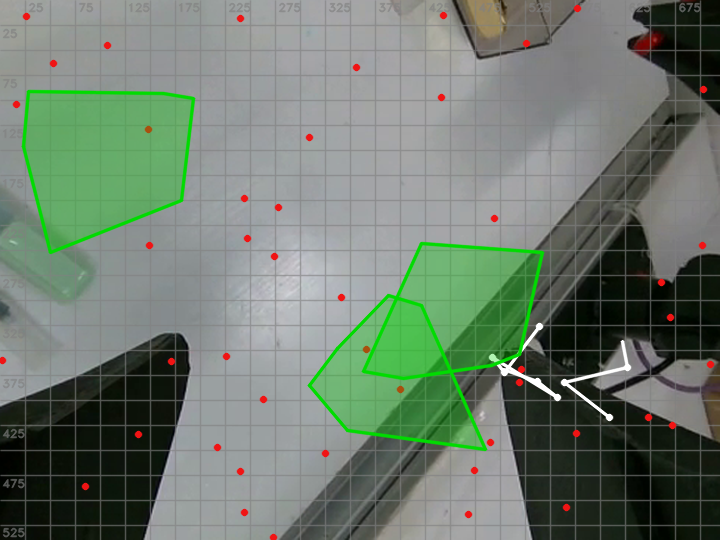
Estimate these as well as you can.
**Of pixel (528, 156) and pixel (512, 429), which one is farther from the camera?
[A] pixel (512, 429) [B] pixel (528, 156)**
B

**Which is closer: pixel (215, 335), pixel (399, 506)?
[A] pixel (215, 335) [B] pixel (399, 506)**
A

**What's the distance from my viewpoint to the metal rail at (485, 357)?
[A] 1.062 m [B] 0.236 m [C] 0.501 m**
C

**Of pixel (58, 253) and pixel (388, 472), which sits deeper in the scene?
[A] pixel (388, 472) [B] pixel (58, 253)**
A

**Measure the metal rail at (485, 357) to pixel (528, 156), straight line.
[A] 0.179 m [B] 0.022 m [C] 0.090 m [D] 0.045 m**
A

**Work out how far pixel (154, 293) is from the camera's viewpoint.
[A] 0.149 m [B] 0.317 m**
B

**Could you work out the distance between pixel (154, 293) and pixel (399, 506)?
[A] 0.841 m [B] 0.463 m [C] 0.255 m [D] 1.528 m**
C

